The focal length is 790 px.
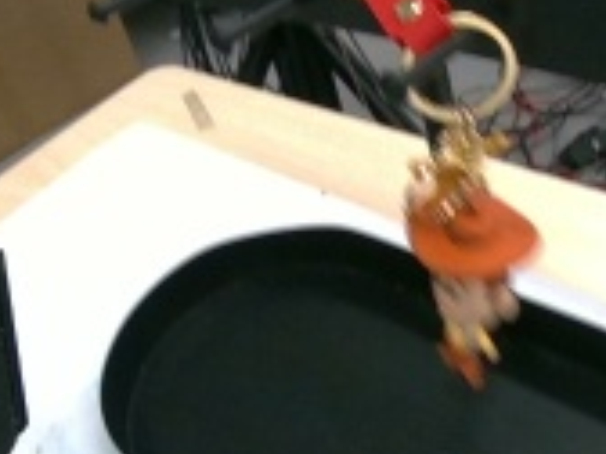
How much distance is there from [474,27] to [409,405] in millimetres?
189

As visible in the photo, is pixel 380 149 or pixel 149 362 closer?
pixel 149 362

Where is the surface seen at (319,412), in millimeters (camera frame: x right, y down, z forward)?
(7, 83, 346)

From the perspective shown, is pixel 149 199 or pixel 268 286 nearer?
pixel 268 286

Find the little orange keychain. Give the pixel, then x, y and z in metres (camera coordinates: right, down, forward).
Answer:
[467, 254], at (0.048, 0.008, 0.231)

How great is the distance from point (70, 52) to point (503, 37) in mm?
1891

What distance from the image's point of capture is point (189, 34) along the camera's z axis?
126.4cm

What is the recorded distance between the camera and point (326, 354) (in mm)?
369

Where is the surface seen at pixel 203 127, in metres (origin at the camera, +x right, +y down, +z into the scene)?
(-0.073, -0.073, 0.581)

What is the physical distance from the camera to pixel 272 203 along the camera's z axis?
469 mm

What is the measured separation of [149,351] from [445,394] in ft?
0.491

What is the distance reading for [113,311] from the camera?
0.435 metres

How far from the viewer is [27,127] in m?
1.952

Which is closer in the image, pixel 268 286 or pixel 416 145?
pixel 268 286

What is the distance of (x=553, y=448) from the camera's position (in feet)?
1.001

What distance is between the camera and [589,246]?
40.8 cm

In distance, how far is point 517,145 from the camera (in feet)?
4.841

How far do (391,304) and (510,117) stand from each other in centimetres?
124.5
